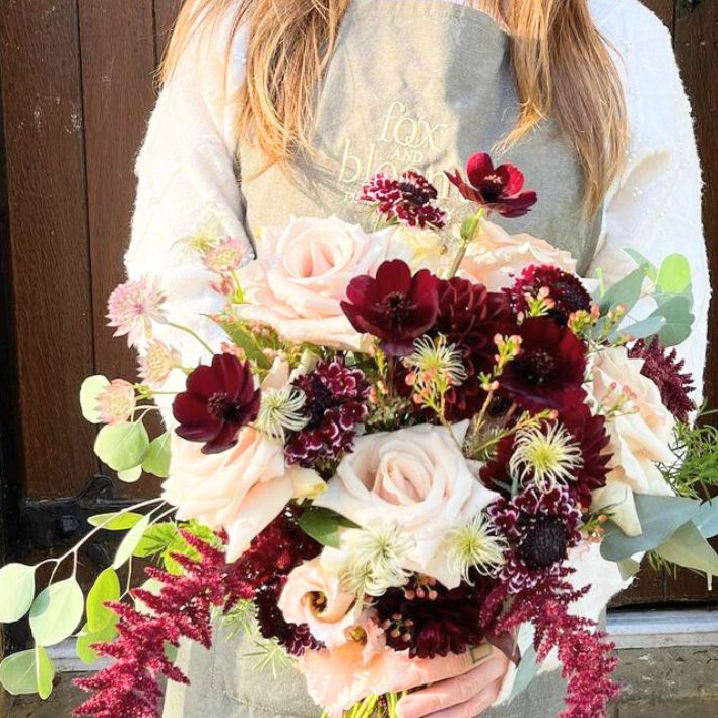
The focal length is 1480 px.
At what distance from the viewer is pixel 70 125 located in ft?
8.73

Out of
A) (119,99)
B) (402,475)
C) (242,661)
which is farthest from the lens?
(119,99)

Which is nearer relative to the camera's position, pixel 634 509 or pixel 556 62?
pixel 634 509

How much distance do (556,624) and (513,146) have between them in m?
0.74

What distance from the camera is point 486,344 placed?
1.15 metres

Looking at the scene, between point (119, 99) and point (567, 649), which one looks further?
point (119, 99)

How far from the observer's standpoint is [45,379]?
2.76 m

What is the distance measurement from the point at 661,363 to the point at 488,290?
0.20 metres

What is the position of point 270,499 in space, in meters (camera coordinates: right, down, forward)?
(-0.07, 0.11, 1.13)

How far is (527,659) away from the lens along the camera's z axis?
1378mm

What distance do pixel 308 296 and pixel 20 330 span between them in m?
1.69

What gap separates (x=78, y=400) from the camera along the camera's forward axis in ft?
9.23

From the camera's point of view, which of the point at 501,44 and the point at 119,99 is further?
the point at 119,99

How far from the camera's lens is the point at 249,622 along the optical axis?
4.41 feet

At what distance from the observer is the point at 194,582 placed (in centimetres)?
123

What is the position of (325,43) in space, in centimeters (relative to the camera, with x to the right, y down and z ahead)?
(-4, -39, 179)

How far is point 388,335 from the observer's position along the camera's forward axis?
111 centimetres

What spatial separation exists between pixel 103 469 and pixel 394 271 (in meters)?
1.76

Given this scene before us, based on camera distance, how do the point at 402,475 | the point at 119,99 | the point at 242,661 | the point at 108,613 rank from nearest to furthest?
the point at 402,475
the point at 108,613
the point at 242,661
the point at 119,99

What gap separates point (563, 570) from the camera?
45.3 inches

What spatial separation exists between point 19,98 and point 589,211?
4.22 ft

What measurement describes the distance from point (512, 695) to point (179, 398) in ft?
2.04

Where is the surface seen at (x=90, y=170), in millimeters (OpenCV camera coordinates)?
(-490, -345, 2683)
